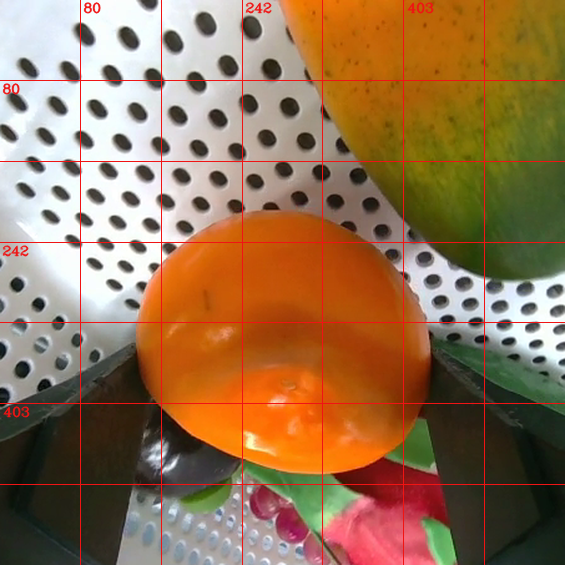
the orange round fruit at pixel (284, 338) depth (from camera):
11.0 cm
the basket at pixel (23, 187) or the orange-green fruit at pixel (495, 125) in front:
the orange-green fruit
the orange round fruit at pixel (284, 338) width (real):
7.8 cm
